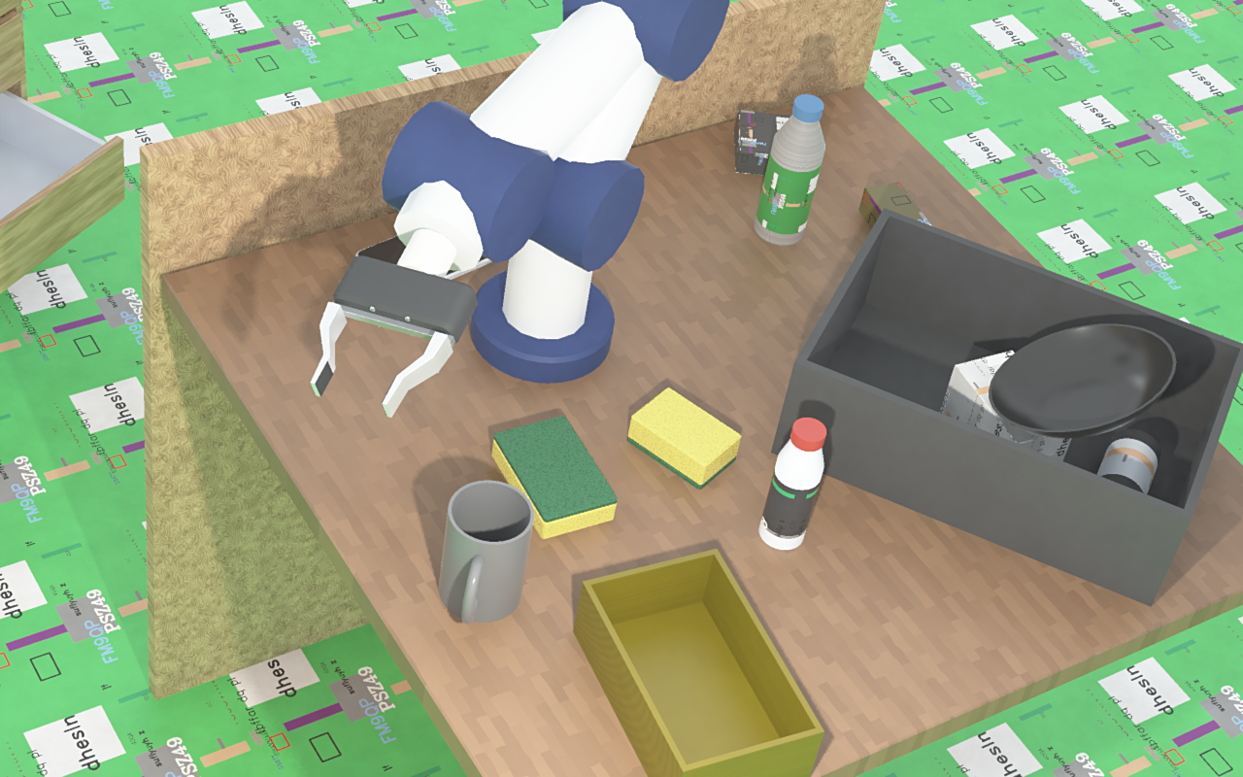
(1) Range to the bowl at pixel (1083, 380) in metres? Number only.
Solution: 2.14
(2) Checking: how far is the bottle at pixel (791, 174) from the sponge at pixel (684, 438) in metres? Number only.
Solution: 0.36
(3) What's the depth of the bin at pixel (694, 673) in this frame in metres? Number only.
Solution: 1.94
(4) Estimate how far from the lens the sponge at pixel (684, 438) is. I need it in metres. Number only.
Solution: 2.10
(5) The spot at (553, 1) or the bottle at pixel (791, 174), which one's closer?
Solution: bottle at pixel (791, 174)
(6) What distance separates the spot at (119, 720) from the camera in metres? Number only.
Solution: 2.66
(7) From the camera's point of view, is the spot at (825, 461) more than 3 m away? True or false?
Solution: false
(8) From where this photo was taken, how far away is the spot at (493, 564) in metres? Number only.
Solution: 1.90
